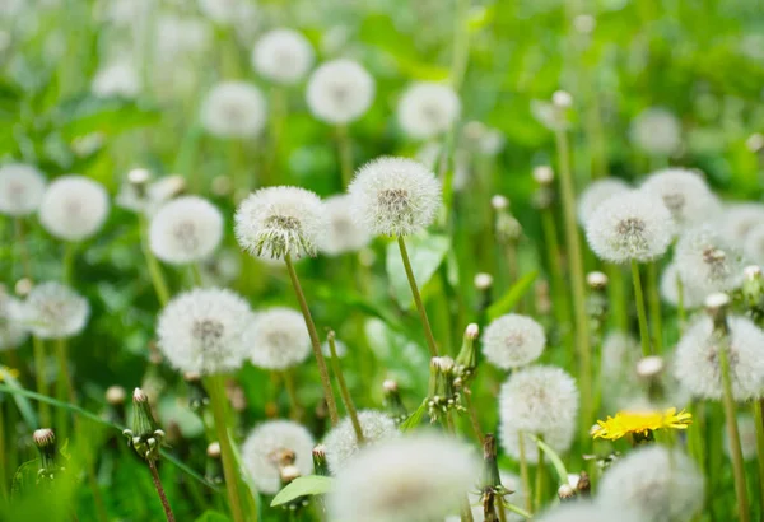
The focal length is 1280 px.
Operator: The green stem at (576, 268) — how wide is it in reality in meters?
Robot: About 0.006 m.
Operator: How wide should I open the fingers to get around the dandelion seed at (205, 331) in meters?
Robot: My estimate is 0.042 m.
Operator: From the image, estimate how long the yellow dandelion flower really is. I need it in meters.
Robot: Estimated 0.041 m.
